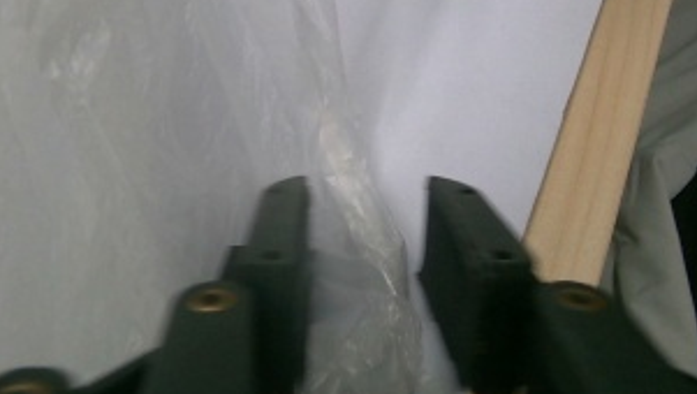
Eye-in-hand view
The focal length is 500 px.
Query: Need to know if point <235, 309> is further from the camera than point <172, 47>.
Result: nope
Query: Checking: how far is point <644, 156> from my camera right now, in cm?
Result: The camera is 24.2 cm from point <644, 156>.
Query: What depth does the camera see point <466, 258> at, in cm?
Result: The camera is 7.6 cm from point <466, 258>.
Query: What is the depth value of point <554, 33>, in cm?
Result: 15.7 cm or so.
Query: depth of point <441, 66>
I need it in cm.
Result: It's 14.6 cm away.
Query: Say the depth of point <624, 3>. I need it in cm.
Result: Somewhere near 17.3 cm.
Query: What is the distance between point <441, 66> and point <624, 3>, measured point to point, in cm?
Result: Around 7.7 cm.
